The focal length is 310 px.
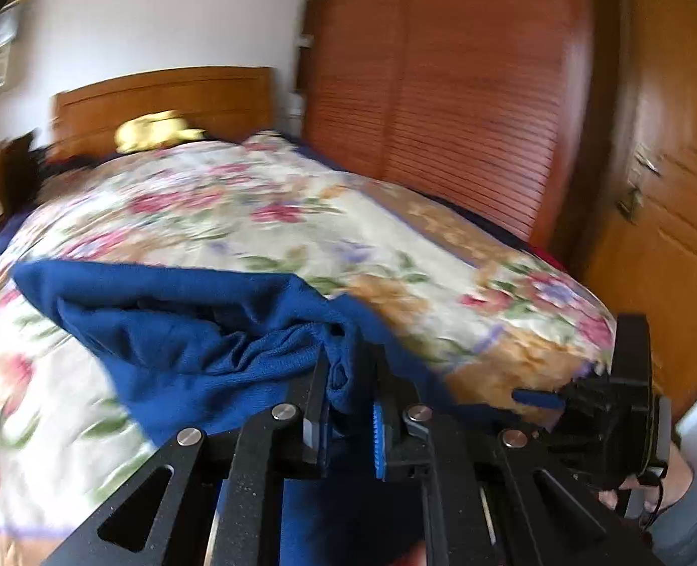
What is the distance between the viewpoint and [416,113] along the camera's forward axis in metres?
0.98

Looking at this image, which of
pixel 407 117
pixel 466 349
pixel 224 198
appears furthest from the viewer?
pixel 407 117

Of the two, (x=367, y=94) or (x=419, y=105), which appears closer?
(x=419, y=105)

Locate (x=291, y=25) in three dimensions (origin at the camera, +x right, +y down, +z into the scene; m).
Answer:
(-0.394, -1.739, 1.529)

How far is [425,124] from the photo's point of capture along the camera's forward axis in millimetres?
972

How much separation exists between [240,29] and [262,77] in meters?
0.39

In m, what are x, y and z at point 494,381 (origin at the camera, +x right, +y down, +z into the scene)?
(0.199, 0.136, 0.376)

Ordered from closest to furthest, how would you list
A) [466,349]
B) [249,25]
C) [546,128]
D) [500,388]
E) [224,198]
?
[500,388]
[466,349]
[546,128]
[224,198]
[249,25]

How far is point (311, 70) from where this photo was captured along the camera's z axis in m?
1.44

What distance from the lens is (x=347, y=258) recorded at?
648 millimetres

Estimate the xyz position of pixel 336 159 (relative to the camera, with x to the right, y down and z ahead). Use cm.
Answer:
(-6.2, -62.0, 147.0)

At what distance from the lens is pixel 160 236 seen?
657 mm

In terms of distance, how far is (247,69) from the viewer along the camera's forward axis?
1547 millimetres

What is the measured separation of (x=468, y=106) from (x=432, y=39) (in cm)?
31.0

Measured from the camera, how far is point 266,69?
5.298 feet

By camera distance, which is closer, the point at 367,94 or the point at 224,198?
the point at 224,198

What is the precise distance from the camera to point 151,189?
962 millimetres

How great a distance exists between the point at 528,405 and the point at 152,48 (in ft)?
7.37

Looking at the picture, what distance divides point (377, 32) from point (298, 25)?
1.01 metres

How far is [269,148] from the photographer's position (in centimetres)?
149.3

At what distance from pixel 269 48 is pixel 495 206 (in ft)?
5.88

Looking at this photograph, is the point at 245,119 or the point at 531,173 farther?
the point at 245,119

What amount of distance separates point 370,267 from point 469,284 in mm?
203
